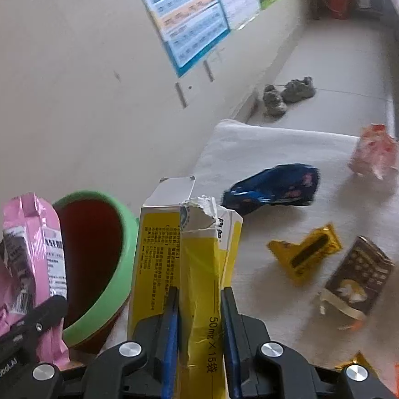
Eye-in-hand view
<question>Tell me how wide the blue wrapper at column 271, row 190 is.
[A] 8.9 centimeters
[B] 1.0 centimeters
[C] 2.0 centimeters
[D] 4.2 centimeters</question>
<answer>D</answer>
